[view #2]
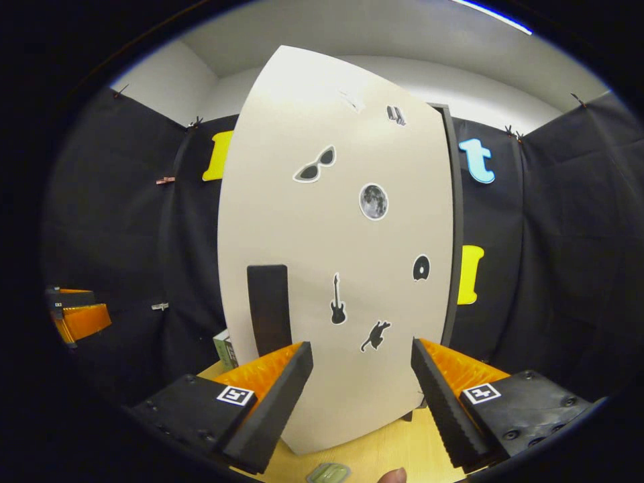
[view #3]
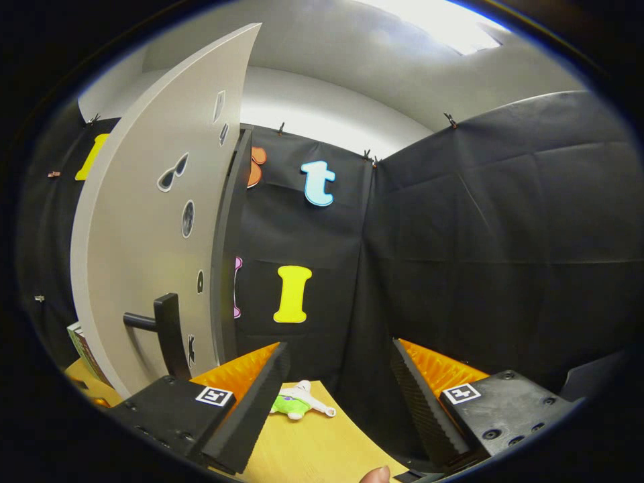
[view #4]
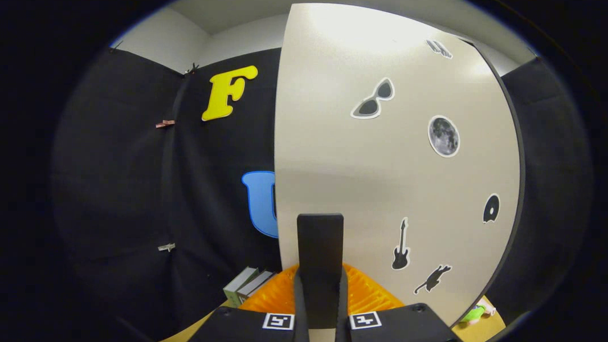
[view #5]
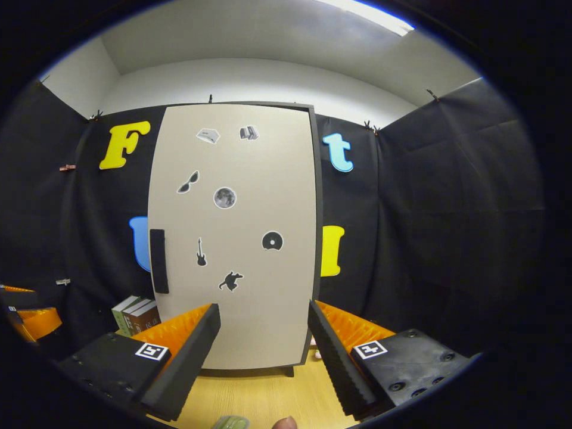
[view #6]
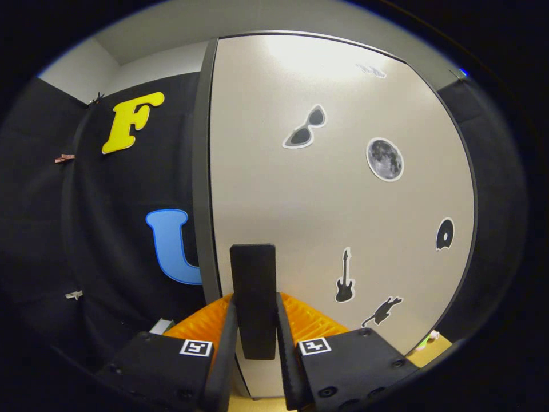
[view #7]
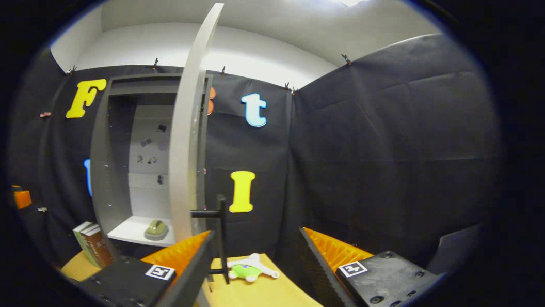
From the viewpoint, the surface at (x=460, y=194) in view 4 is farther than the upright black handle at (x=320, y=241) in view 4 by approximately 2.8 cm.
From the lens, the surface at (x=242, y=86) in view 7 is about 115.4 cm away.
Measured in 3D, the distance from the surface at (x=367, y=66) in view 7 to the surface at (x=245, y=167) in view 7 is 107.8 cm.
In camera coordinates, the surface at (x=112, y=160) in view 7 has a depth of 41.4 cm.
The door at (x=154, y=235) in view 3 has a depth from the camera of 12.6 cm.
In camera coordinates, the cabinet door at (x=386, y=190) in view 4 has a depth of 16.7 cm.
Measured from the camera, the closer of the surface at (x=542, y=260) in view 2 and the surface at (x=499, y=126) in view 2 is the surface at (x=542, y=260) in view 2.
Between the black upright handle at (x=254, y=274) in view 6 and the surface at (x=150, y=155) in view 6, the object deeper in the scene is the surface at (x=150, y=155) in view 6.
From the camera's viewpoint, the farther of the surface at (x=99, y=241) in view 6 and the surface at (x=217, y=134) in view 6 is the surface at (x=99, y=241) in view 6.
